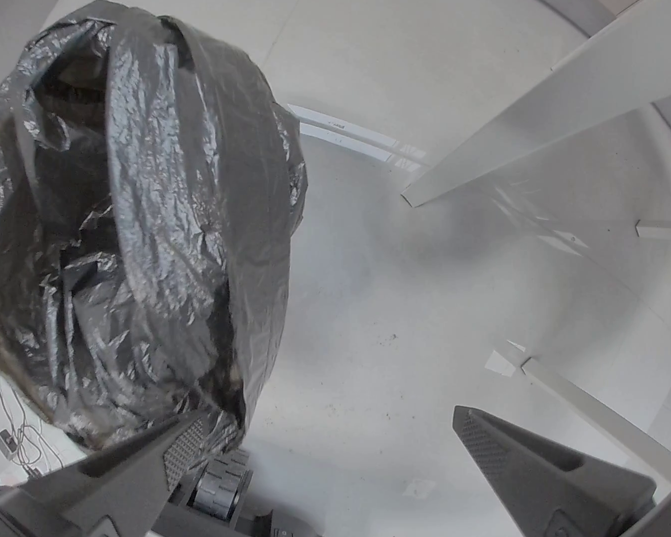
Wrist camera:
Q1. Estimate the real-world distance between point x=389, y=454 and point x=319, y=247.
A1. Roughly 36 centimetres.

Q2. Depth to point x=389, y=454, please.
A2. Roughly 37 centimetres.

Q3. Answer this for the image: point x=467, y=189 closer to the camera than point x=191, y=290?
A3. No.

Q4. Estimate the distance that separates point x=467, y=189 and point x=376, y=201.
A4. Roughly 13 centimetres.

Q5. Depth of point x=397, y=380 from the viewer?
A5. Roughly 35 centimetres.

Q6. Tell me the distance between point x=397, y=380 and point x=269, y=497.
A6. Roughly 36 centimetres.

